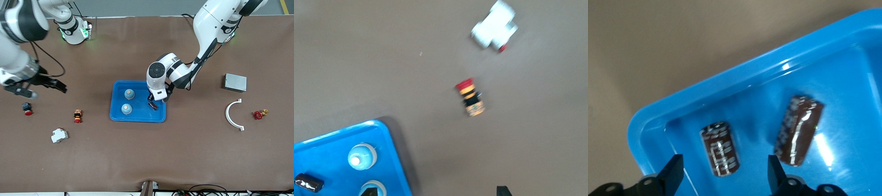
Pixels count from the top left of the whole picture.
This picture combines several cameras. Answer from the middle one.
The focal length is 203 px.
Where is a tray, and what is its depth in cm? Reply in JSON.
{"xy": [400, 169], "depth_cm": 46.5}
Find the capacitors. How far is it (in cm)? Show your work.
Location: (308, 183)
Edges: (296, 177), (321, 187)
Size in pixels = √((321 - 296)² + (187 - 177)²) = 27 px
True size ≈ 6.5 cm
Depth = focal length · true size / size in pixels = 203 · 6.5 / 27 = 48.9 cm
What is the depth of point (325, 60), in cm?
47.7
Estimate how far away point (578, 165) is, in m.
0.456
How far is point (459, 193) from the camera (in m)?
0.495
